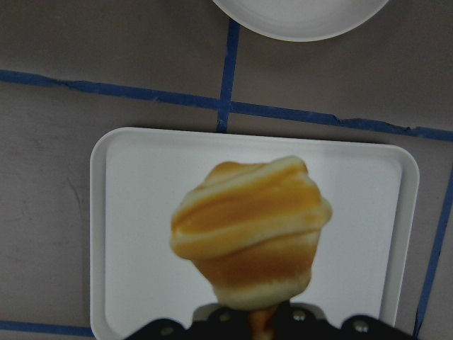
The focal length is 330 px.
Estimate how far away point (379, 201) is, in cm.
32.5
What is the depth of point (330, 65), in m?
0.302
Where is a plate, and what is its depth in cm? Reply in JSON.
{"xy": [291, 20], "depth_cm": 28.5}
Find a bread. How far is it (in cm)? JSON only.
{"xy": [248, 227], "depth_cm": 11.3}
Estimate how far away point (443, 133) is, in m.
0.320
